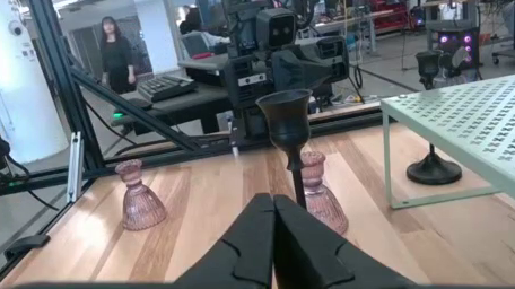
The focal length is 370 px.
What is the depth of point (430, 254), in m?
0.36
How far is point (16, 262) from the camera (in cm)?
51.5
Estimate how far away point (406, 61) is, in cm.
429.7
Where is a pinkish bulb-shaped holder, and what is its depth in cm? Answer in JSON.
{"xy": [142, 208], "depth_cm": 53.6}
